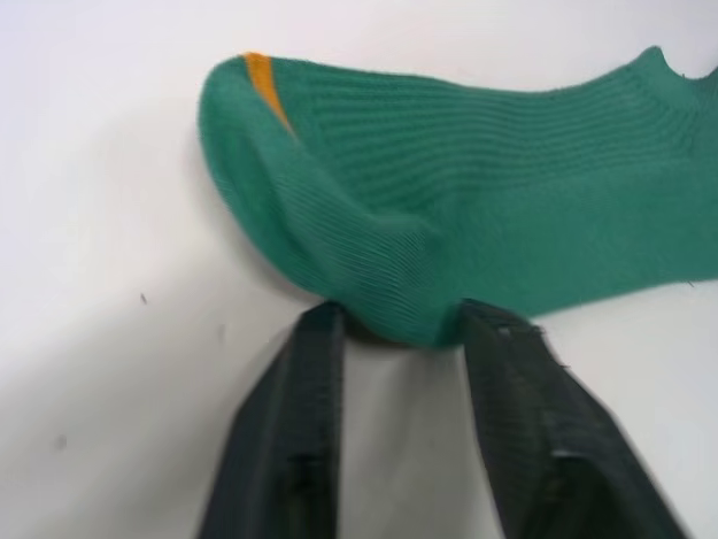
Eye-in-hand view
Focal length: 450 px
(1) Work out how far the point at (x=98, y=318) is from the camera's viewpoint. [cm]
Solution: 9
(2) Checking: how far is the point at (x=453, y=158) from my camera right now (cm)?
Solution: 12
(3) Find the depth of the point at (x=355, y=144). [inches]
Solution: 4
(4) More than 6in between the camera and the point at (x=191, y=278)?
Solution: No
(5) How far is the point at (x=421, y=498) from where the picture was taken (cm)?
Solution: 9
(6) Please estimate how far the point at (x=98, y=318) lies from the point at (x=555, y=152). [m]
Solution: 0.13
